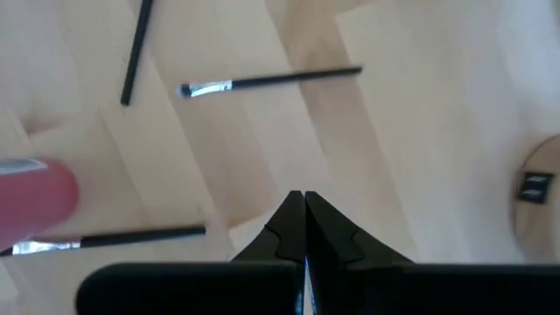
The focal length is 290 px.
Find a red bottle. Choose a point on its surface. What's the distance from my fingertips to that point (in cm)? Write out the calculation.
Where the fingertips would meet: pixel (306, 203), depth ≈ 10.9 cm
Red bottle: pixel (38, 180), depth ≈ 15.8 cm
Ahead = object depth - fingertip depth = 15.8 - 10.9 = 4.9 cm
Right of the fingertips ≈ -14.5 cm
Down from the fingertips ≈ -0.4 cm
Distance = √(ahead² + right² + down²) = √(4.9² + (-14.5)² + (-0.4)²) = 15.3 cm
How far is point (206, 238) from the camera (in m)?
0.212
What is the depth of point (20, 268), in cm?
19.1
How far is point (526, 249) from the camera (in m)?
0.259
